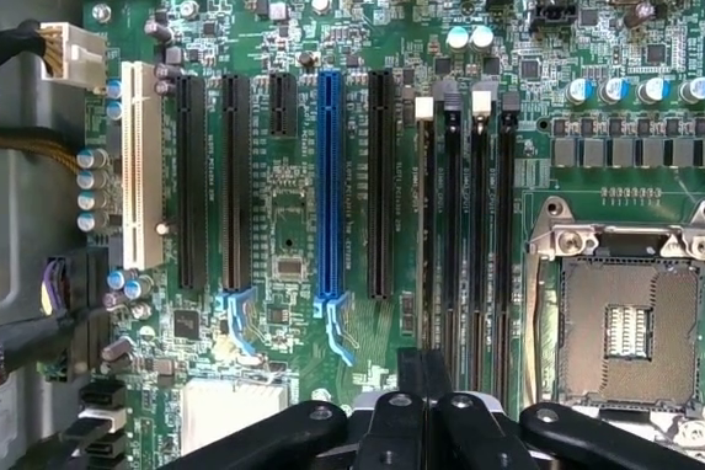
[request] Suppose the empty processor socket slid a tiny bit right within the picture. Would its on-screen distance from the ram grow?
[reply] Yes
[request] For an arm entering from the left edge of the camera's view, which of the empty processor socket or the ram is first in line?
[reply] The ram
